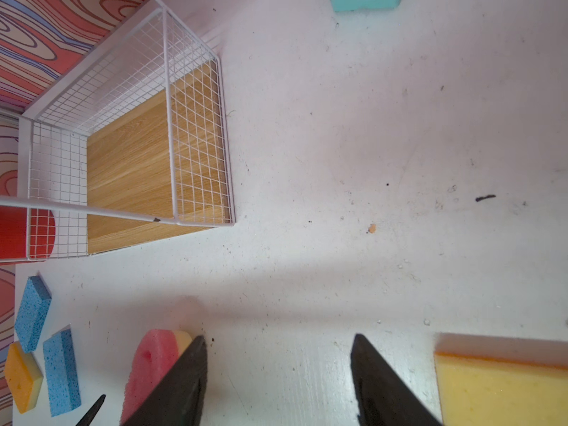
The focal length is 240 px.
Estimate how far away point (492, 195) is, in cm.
16.9
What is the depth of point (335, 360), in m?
0.21
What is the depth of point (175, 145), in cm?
30.7
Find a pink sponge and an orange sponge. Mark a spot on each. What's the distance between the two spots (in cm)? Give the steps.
Pink sponge: pixel (162, 347), depth ≈ 24.5 cm
Orange sponge: pixel (22, 371), depth ≈ 46.8 cm
Offset across the image ≈ 41.5 cm
Depth offset = 46.8 - 24.5 = 22.3 cm
Distance = sqrt(offset across the image^2 + depth offset^2) = sqrt(41.5^2 + 22.3^2) = 47.1 cm
